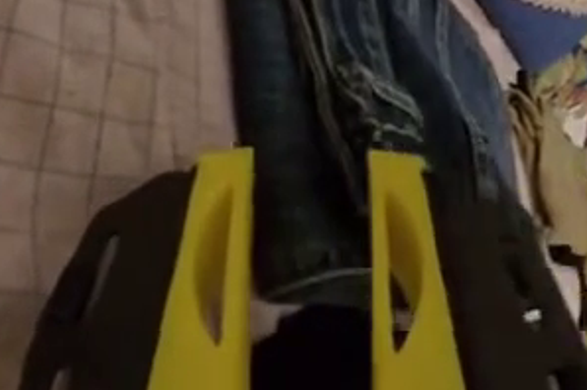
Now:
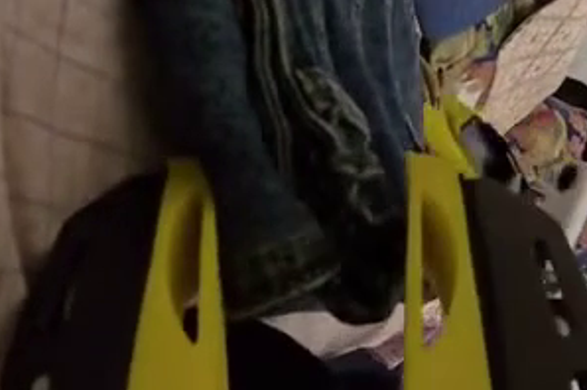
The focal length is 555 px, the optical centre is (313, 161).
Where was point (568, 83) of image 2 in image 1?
out of view
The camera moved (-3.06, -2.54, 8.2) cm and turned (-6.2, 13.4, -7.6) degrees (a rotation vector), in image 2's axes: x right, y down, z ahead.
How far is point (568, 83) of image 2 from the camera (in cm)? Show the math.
In image 1: out of view, so can't triangulate
Depth by eye ≈ 301.0 cm
